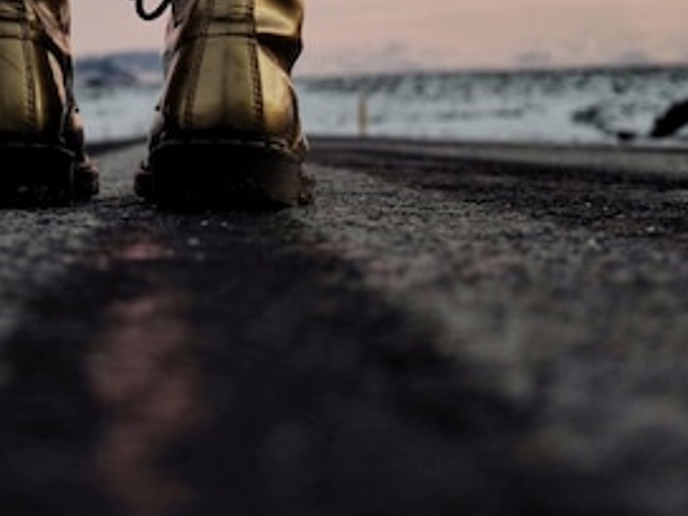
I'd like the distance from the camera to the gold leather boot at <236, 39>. 127.2 cm
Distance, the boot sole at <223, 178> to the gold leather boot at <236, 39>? 9.6 cm
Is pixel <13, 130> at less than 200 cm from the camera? Yes
